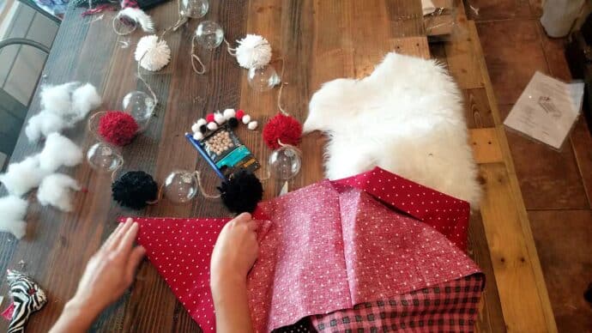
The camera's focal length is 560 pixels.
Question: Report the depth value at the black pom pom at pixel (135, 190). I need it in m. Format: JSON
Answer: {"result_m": 0.932}

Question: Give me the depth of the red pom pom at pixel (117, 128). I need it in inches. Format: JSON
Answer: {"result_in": 38.9}

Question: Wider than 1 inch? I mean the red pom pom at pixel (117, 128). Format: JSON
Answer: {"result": true}

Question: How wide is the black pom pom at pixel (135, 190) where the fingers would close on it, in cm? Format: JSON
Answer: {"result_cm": 7.7}

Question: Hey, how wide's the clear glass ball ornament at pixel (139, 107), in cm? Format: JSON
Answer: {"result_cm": 5.9}

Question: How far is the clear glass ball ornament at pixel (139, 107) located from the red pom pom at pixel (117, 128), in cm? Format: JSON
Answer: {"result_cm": 7.5}

